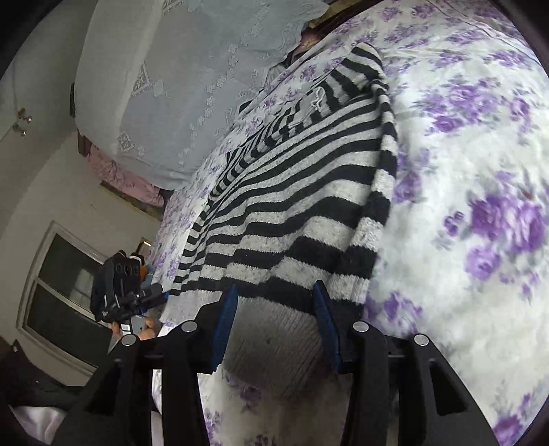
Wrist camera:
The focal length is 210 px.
Question: What's the depth of pixel 323,202 in this frame?
Answer: about 0.133 meters

Question: What's the depth of pixel 261,191 in this frame?
Answer: about 0.230 meters

Question: What's the depth of pixel 233,271 in this frame?
Answer: about 0.184 meters

Question: What's the depth of pixel 259,339 in this frame?
Answer: about 0.120 meters

